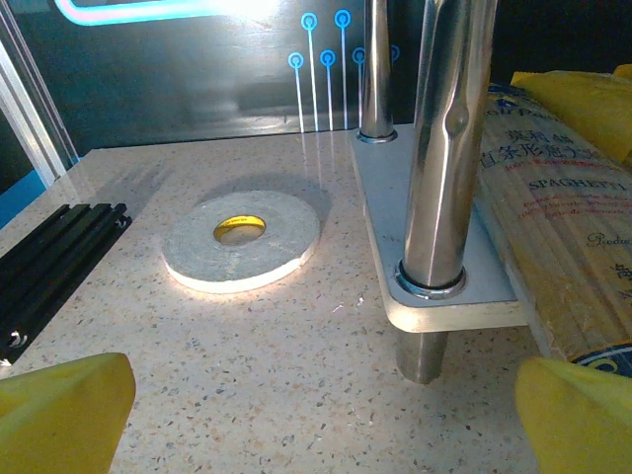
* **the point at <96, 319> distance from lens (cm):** 24.9
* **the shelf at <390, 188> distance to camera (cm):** 23.3
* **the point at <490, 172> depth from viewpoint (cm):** 18.8
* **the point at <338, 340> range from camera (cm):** 22.2
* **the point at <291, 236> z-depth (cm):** 29.2
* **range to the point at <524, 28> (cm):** 42.3
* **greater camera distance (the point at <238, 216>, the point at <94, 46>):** point at <94, 46>
